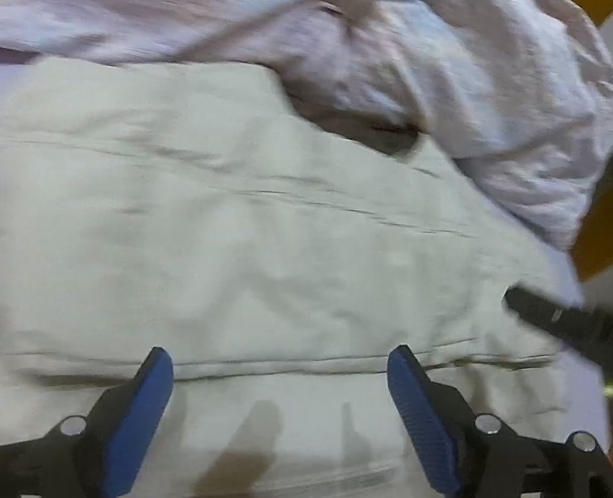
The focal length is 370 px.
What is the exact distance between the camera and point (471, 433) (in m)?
0.071

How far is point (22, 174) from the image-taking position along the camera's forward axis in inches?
6.14

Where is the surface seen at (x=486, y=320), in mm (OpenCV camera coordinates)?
(164, 64, 299)

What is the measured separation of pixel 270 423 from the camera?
153 millimetres

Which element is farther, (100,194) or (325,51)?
(325,51)

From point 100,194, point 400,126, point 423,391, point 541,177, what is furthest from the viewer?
point 541,177

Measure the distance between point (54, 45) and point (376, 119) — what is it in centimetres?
34.9

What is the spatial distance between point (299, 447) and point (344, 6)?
0.413m

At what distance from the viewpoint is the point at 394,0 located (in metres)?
0.339

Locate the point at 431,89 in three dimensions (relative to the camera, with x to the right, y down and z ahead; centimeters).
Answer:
(14.7, -18.5, 37.7)

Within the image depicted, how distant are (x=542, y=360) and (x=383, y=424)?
26.0 cm

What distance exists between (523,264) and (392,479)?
1.174 ft

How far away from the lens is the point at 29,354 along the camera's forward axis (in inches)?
5.13

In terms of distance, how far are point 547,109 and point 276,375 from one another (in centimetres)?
47.9

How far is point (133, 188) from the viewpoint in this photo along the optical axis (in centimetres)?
17.4

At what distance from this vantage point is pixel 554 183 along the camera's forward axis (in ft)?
1.644

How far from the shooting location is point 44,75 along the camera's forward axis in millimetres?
205

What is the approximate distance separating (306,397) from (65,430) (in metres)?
0.123

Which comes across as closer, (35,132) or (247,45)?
(35,132)

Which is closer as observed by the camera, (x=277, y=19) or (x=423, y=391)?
(x=423, y=391)

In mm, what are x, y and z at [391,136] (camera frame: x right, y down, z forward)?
(97, -128, 393)

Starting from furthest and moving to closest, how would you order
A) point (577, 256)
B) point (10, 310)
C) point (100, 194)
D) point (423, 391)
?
1. point (577, 256)
2. point (100, 194)
3. point (10, 310)
4. point (423, 391)

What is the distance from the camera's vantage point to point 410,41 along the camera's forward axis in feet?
1.127
